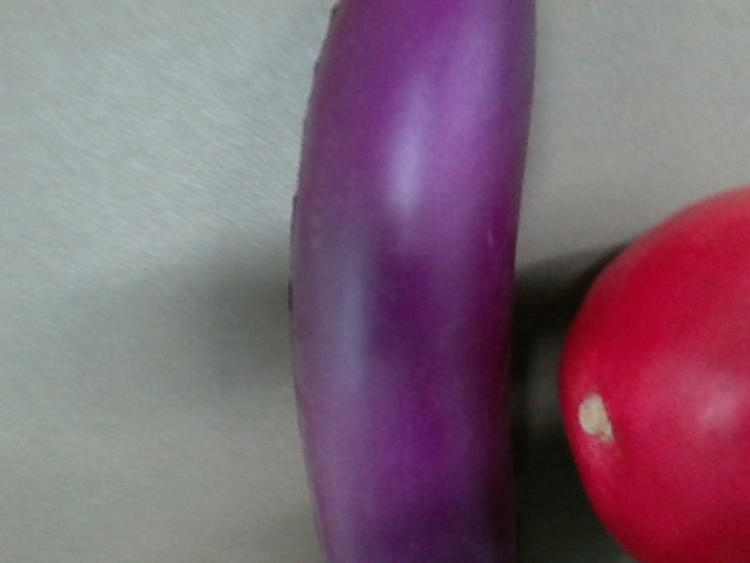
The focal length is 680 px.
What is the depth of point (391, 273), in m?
0.102
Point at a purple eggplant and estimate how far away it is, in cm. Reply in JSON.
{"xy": [415, 131], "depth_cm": 9.7}
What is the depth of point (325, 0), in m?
0.132
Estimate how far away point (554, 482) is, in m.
0.162
